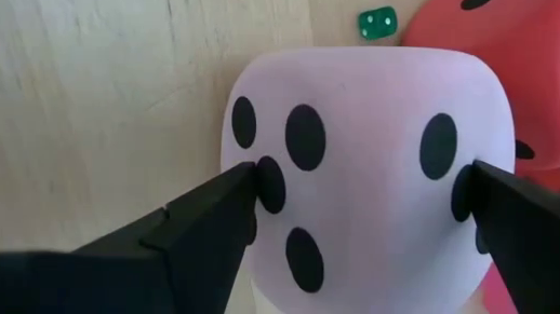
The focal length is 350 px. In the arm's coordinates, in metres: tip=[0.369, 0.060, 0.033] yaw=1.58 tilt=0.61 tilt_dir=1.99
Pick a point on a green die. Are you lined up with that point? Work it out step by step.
Green die: at (378, 23)
Spot straight below the gripper: (366, 177)
Offset right in the image ≈ 0.046 m
Offset up in the image ≈ 0.056 m
Image right, in the arm's axes = (cos(yaw), sin(yaw)) = (cos(1.58), sin(1.58)) = (-0.009, 1.000)
Image up, in the arm's axes = (-sin(yaw), cos(yaw)) = (-1.000, -0.009)
Move = offset right × image right + offset up × image up = 0.046 × (-0.009, 1.000) + 0.056 × (-1.000, -0.009) = (-0.056, 0.045) m
Target = tip + move = (0.369, 0.060) + (-0.056, 0.045) = (0.313, 0.105) m
Length of the move = √((-0.056)² + 0.045²) = 0.072 m
Lined up (within 0.02 m)? 0.072 ≥ 0.02, so no
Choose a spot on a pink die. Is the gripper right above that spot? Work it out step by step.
Pink die: at (361, 123)
Spot straight below the gripper: (366, 177)
Offset right in the image ≈ -0.014 m
Offset up in the image ≈ 0.020 m
Image right, in the arm's axes = (cos(yaw), sin(yaw)) = (cos(1.58), sin(1.58)) = (-0.009, 1.000)
Image up, in the arm's axes = (-sin(yaw), cos(yaw)) = (-1.000, -0.009)
Move = offset right × image right + offset up × image up = -0.014 × (-0.009, 1.000) + 0.020 × (-1.000, -0.009) = (-0.020, -0.014) m
Target = tip + move = (0.369, 0.060) + (-0.020, -0.014) = (0.349, 0.046) m
Length of the move = √((-0.020)² + (-0.014)²) = 0.024 m
Lined up (within 0.02 m)? 0.024 ≥ 0.02, so no
